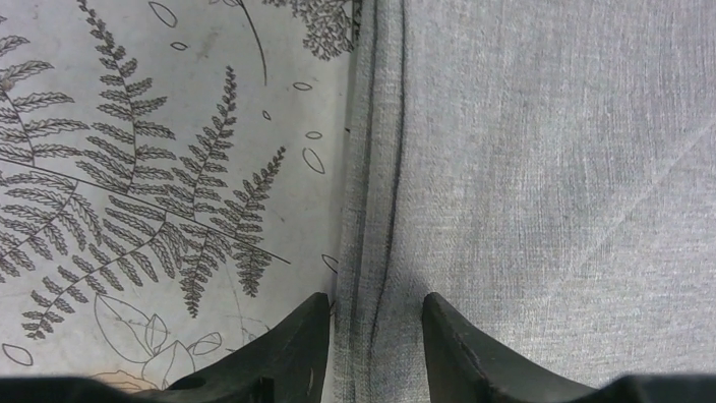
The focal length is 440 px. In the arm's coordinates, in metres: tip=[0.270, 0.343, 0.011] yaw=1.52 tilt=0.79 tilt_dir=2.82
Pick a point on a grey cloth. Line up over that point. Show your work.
Grey cloth: pixel (575, 178)
Going straight down, the gripper lands at: (372, 300)
Offset right in the picture ≈ 0.080 m
Offset up in the picture ≈ 0.042 m
Picture right, in the arm's axes = (cos(yaw), sin(yaw)) = (cos(1.52), sin(1.52)) = (0.051, 0.999)
Picture up, in the arm's axes = (-sin(yaw), cos(yaw)) = (-0.999, 0.051)
Move = offset right · picture right + offset up · picture up = 0.080 · (0.051, 0.999) + 0.042 · (-0.999, 0.051) = (-0.038, 0.082) m
Target = tip + move = (0.270, 0.343) + (-0.038, 0.082) = (0.232, 0.425) m
Distance to move = √((-0.038)² + 0.082²) = 0.090 m
Lined up to begin with (within 0.02 m)? 0.090 ≥ 0.02, so no
